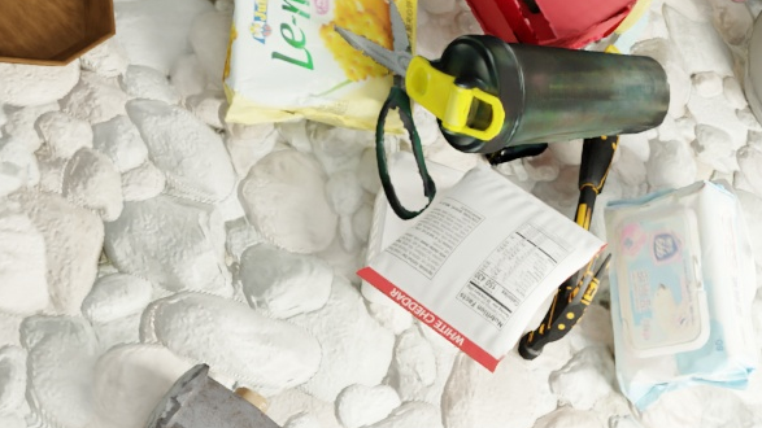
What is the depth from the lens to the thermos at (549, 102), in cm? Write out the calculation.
Edge pixels: (441, 121), (669, 90)
Real size across the line of sight: about 19.0 cm
Apparent size = sqrt((669 - 441)^2 + (121 - 90)^2) = 230 px
Focal length: about 1190 px
Depth = focal length * real size / apparent size = 1190 * 19.0 / 230 = 98.3 cm
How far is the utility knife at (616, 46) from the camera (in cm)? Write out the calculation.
Edge pixels: (637, 1), (635, 133)
Real size across the line of sight: about 13.3 cm
Apparent size = sqrt((637 - 635)^2 + (133 - 1)^2) = 132 px
Depth = focal length * real size / apparent size = 1190 * 13.3 / 132 = 119.9 cm
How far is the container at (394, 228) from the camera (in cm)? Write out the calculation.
Edge pixels: (456, 167), (375, 316)
Real size across the line of sight: about 13.6 cm
Apparent size = sqrt((456 - 375)^2 + (316 - 167)^2) = 170 px
Depth = focal length * real size / apparent size = 1190 * 13.6 / 170 = 95.2 cm
